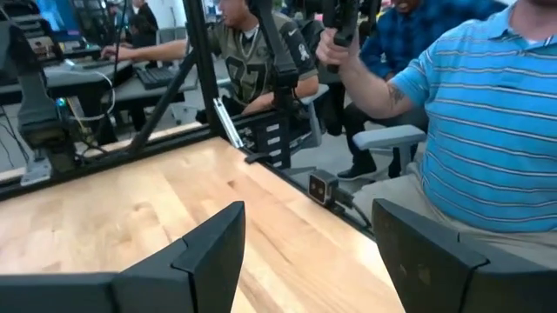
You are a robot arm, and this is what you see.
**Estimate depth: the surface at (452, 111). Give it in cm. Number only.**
56.4

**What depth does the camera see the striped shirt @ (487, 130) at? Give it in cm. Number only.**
51.7

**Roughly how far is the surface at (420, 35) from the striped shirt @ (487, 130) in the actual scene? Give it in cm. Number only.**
136.3

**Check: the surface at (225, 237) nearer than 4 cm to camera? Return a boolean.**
False

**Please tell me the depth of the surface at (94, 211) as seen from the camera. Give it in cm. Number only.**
51.0

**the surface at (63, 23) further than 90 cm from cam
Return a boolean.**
True

